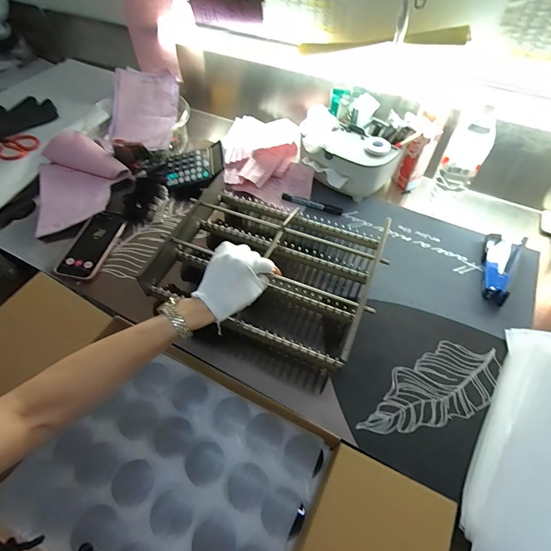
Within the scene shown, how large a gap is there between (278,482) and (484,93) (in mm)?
768

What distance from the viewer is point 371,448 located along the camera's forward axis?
17.45 inches

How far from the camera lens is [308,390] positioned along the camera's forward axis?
0.464 metres

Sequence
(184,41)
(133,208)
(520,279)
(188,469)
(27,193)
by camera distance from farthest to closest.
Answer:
1. (184,41)
2. (27,193)
3. (133,208)
4. (520,279)
5. (188,469)

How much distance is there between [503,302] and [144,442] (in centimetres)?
63.1

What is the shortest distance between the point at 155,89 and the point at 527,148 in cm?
84.5

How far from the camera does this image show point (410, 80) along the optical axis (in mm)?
945

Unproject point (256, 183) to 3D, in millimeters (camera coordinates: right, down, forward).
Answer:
(-41, -196, 709)

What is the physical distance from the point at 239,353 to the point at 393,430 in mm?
242

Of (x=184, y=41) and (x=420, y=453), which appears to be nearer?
(x=420, y=453)

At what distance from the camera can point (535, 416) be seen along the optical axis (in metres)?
0.436

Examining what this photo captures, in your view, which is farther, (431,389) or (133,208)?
(133,208)

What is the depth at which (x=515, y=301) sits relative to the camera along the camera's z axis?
556 millimetres

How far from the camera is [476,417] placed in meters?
0.458

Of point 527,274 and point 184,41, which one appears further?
point 184,41

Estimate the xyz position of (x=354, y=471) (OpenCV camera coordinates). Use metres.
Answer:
(0.102, 0.252, 0.427)

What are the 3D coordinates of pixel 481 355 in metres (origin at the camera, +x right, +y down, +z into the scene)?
(0.317, 0.123, 0.512)

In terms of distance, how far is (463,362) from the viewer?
1.661ft

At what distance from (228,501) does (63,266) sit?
490 mm

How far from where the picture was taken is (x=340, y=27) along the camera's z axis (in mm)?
641

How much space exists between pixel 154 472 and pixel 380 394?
14.14 inches

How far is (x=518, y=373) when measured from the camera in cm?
47.5

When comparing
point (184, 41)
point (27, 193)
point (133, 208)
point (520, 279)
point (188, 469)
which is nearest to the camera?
point (188, 469)
